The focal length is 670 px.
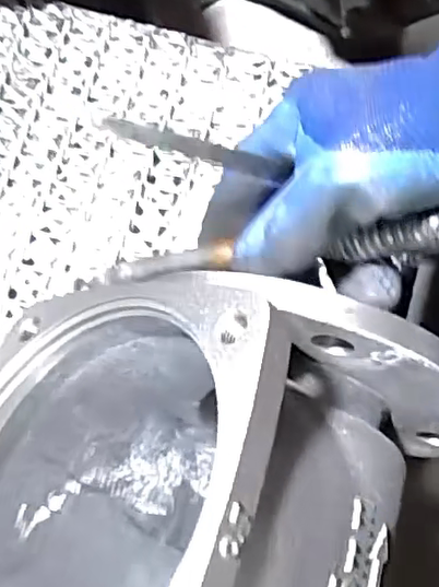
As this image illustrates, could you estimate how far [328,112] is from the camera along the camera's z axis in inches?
8.98

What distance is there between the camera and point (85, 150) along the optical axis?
1.520 feet

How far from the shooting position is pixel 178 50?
0.466 metres

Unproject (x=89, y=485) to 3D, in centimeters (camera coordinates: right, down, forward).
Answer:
(-5.7, 8.6, 32.0)

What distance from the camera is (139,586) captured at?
32.5 cm

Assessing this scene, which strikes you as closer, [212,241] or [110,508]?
[212,241]

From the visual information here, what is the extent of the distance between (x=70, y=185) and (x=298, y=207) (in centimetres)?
26.9

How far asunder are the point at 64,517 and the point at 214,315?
135 millimetres

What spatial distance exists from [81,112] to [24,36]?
0.071 meters

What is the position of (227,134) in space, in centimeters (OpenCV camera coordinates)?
(0.6, -10.9, 45.6)

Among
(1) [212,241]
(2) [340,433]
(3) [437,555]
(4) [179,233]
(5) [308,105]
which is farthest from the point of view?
(3) [437,555]

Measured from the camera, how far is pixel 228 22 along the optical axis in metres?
0.695

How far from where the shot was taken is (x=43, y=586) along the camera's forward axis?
300mm

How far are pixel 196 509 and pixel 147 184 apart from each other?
0.697 feet

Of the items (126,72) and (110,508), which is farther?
(126,72)

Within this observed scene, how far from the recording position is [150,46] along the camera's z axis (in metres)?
0.470

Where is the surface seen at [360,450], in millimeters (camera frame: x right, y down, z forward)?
(56, 61, 263)

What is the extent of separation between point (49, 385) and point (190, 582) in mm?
138

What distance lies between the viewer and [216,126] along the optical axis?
0.458 meters

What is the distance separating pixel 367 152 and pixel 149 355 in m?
0.137

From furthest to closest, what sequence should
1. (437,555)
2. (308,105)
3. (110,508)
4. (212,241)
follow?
(437,555), (110,508), (212,241), (308,105)

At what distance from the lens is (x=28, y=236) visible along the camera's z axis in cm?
45.5

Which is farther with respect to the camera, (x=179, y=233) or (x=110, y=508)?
(x=179, y=233)
